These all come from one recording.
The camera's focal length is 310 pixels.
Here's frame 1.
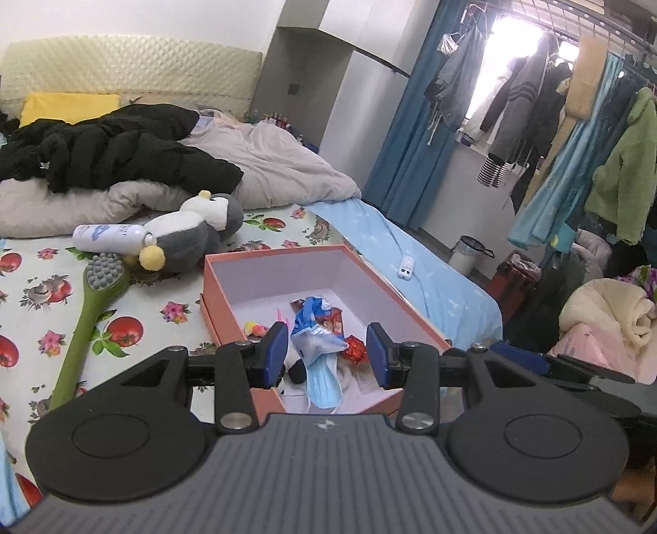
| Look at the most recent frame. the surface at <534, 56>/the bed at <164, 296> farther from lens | The surface at <534, 56>. |
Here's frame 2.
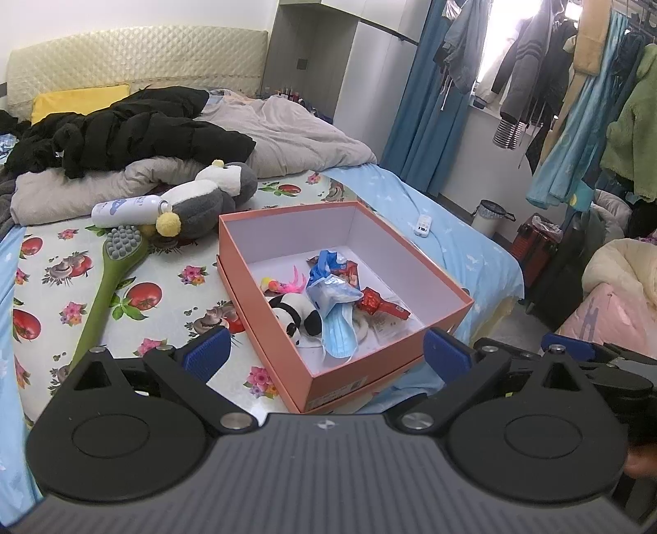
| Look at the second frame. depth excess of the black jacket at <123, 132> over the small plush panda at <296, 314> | 19.8cm. |
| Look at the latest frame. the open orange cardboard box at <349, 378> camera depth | 35.2cm. |
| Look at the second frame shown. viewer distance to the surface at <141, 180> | 66.5cm. |
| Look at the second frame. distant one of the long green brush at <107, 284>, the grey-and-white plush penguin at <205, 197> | The grey-and-white plush penguin. |
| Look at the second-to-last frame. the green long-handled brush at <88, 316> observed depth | 39.9cm. |
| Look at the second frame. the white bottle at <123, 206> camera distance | 52.9cm. |
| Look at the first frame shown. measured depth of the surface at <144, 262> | 48.7cm. |
